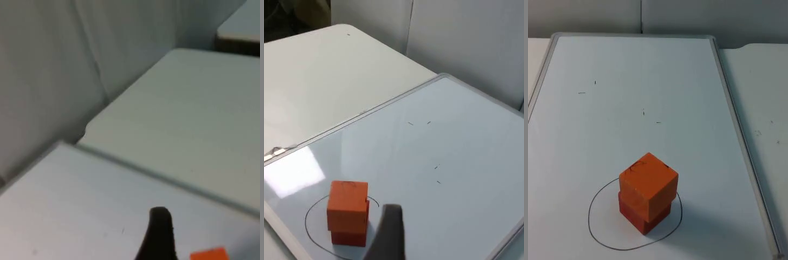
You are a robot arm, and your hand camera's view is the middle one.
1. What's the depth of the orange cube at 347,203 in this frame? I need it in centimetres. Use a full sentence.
The distance from the camera to the orange cube at 347,203 is 41.9 centimetres.
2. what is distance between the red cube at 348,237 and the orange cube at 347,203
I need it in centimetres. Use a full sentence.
As the crow flies, the red cube at 348,237 to the orange cube at 347,203 is 7.4 centimetres.
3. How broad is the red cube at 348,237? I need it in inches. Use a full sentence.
The width across the red cube at 348,237 works out to 2.0 inches.
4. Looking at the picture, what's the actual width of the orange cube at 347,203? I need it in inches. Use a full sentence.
The width across the orange cube at 347,203 works out to 2.0 inches.
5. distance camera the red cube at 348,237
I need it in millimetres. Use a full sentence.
The camera sees the red cube at 348,237 at a depth of 467 millimetres.
